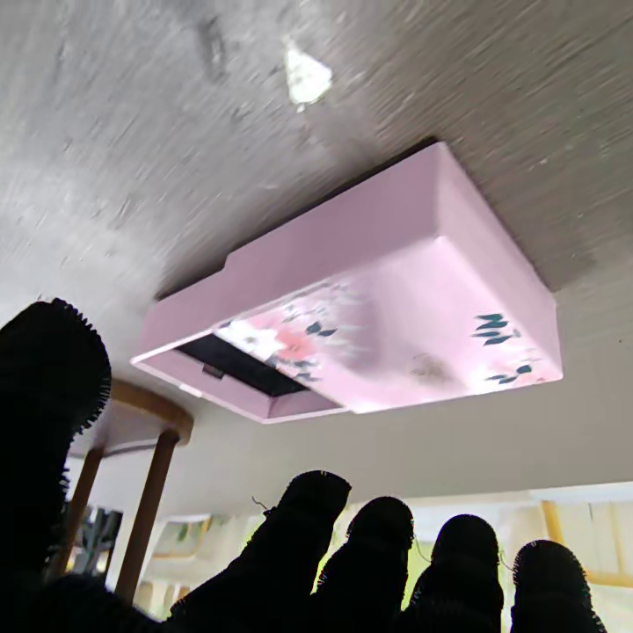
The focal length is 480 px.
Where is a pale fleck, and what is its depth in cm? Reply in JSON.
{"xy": [306, 77], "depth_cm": 12.0}
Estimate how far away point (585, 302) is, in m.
0.185
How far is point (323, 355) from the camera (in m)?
0.171
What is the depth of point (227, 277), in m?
0.181
